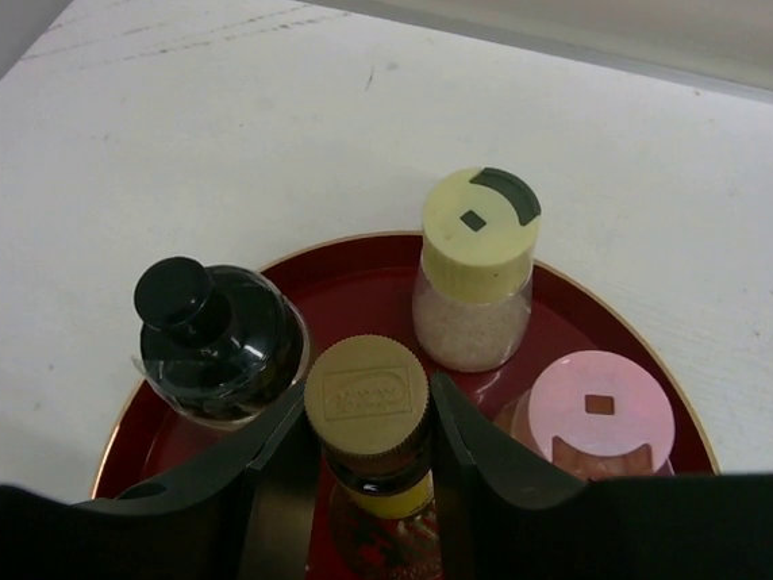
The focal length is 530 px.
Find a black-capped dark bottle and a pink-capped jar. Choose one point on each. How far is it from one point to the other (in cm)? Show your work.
Black-capped dark bottle: pixel (212, 338), depth ≈ 18.1 cm
Pink-capped jar: pixel (599, 414), depth ≈ 17.3 cm
Difference in the image plane ≈ 13.1 cm
Depth difference = 18.1 - 17.3 = 0.8 cm
Straight-line distance = √(difference in the image plane² + depth difference²) = √(13.1² + 0.8²) = 13.1 cm
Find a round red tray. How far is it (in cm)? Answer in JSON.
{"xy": [634, 348], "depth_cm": 27.2}
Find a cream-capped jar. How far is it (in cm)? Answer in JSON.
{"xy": [477, 267], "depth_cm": 20.0}
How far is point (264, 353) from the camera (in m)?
0.19
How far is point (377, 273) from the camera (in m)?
0.32
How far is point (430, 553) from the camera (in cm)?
25.9
